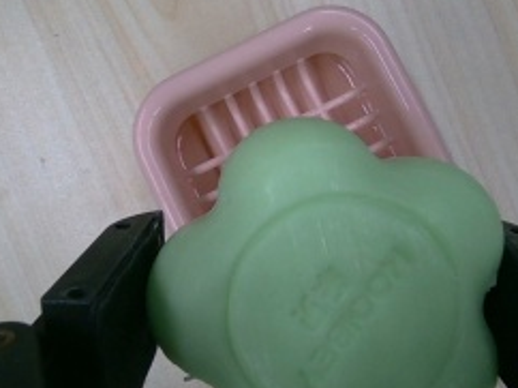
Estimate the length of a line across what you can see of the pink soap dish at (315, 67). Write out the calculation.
Real size ~ 8.5 cm
Opposite edges: (135, 149), (407, 77)
Size in the image = sqrt((407 - 135)**2 + (149 - 77)**2) = 281 px
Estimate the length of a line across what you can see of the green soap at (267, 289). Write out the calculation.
Real size ~ 5.7 cm
Opposite edges: (151, 284), (482, 300)
Size in the image = sqrt((482 - 151)**2 + (300 - 284)**2) = 331 px
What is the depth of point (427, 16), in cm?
17.3
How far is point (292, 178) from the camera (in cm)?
7.0
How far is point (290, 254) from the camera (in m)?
0.07
